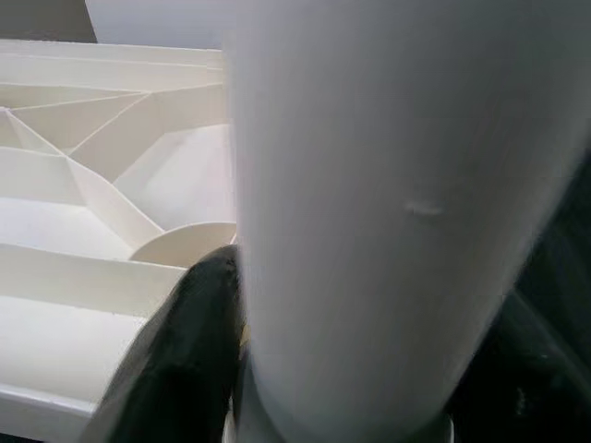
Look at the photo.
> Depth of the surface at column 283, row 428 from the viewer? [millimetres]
Approximately 62 millimetres.
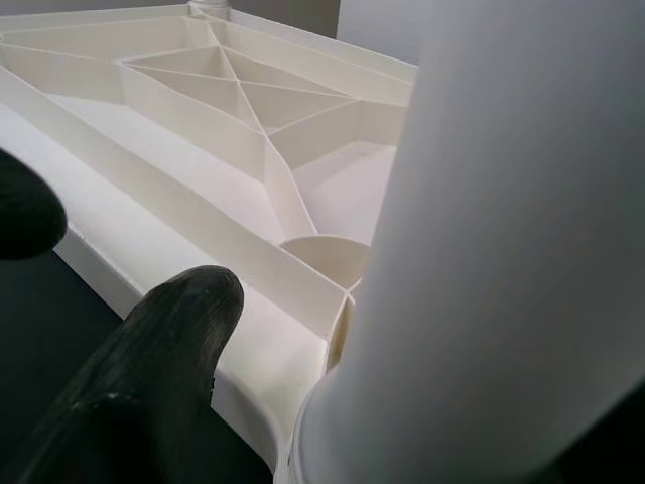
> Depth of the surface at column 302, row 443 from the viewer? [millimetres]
Approximately 78 millimetres.
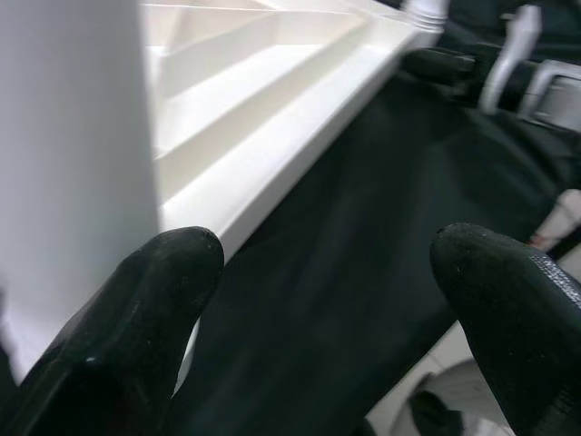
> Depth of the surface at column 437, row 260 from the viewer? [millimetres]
Approximately 96 millimetres.
